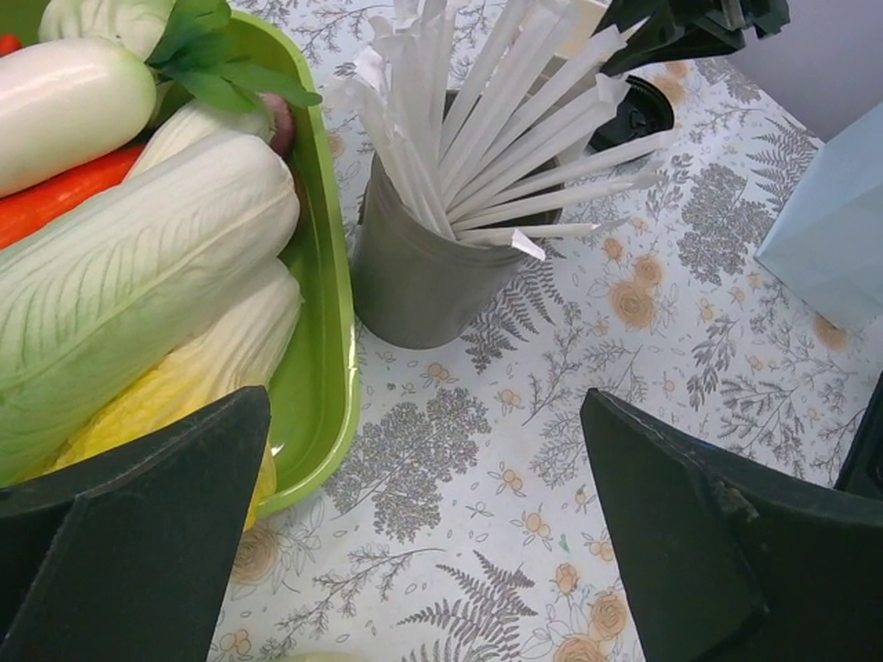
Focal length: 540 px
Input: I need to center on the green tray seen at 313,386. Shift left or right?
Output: Left.
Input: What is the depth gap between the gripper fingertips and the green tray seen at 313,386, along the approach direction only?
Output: About 12.9 centimetres.
